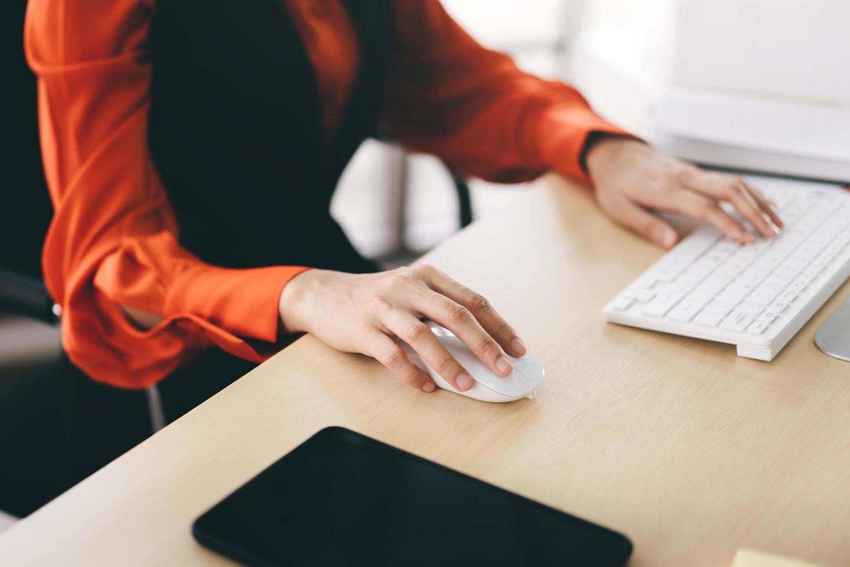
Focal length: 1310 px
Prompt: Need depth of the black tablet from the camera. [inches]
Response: 31.7 in

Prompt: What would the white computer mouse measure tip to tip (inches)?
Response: 4.0 in

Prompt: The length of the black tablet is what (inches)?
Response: 10.4 in

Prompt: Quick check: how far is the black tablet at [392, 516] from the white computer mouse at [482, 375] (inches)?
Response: 6.1 in

